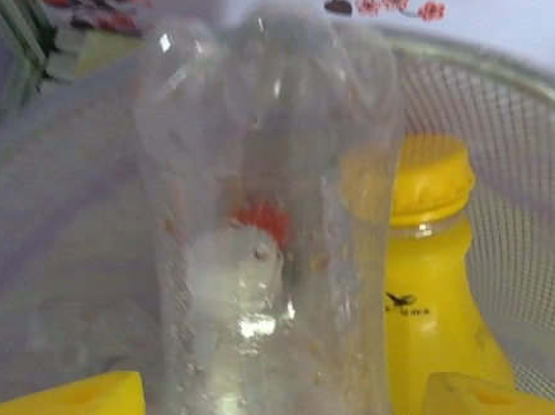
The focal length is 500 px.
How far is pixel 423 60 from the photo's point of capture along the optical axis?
154mm

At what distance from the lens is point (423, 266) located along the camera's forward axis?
6.37 inches

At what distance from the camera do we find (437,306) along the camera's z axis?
16.8 cm

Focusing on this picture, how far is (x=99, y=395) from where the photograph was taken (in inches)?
3.16

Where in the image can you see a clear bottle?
(265, 286)

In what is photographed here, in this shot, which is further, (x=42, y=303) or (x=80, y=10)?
(x=80, y=10)

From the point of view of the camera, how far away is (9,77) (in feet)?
1.535

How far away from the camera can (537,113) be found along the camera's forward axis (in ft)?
0.522

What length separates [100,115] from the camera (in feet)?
0.461

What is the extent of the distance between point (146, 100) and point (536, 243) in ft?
0.537

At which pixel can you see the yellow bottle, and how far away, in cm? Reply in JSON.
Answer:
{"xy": [430, 286], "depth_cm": 16.5}

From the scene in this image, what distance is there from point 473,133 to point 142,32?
37.6cm

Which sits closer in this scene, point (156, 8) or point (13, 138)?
point (13, 138)

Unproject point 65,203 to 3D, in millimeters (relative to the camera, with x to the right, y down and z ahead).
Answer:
(-65, -1, 152)

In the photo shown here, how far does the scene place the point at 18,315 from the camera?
0.504 feet

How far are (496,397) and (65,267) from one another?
0.137 metres

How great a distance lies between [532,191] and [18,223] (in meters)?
0.177

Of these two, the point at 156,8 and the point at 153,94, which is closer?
the point at 153,94

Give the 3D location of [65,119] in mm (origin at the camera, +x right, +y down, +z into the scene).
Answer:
(-58, -24, 135)
